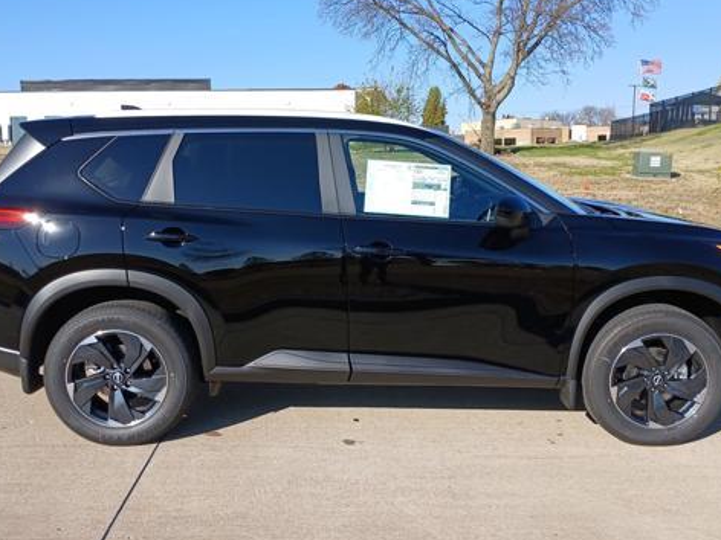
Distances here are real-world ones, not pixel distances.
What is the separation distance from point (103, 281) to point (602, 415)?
9.09ft

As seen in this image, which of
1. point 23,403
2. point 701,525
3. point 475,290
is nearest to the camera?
point 701,525

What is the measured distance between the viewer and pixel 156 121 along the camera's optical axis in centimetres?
400

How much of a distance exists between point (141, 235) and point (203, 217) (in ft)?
1.10

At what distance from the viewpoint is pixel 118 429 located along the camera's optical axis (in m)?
3.93

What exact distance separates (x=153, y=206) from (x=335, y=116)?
3.68 feet

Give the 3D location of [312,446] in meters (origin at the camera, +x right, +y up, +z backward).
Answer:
(-0.26, -0.96, -3.95)

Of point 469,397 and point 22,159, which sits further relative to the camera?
point 469,397

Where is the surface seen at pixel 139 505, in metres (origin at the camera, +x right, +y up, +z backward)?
(-1.01, -1.08, -3.33)

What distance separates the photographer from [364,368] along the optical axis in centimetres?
387

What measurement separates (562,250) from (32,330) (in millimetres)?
2837

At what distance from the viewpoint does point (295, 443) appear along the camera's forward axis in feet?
13.1

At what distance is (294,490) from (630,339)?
6.31ft

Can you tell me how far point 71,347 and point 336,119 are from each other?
188 cm

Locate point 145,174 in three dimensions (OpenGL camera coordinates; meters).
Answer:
(-1.17, 0.52, -3.91)

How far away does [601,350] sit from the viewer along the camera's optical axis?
384 cm

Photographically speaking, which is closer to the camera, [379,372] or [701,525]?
[701,525]

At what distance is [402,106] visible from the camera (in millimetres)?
30879

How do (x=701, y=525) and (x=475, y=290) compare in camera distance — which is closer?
(x=701, y=525)

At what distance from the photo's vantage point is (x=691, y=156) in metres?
25.0

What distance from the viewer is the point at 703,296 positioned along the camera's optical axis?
12.8 feet

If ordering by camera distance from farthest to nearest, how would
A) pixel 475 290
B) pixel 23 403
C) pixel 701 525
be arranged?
1. pixel 23 403
2. pixel 475 290
3. pixel 701 525

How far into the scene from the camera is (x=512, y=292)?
3.79 metres
